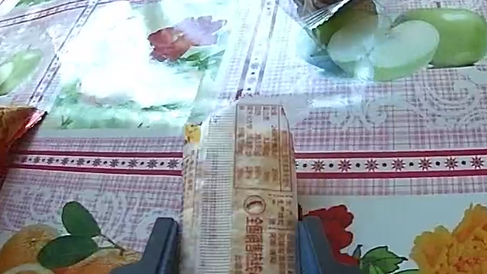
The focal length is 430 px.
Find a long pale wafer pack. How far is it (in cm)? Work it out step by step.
Location: (239, 244)
Opposite edges: (184, 237), (295, 245)
Apparent size = √((295 - 184)² + (245 - 237)²) = 111 px
Real size ≈ 2.9 cm
Distance = focal length × real size / apparent size = 430 × 2.9 / 111 = 11.2 cm
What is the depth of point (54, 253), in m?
0.155
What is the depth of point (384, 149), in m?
0.142
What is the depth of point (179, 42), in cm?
21.1
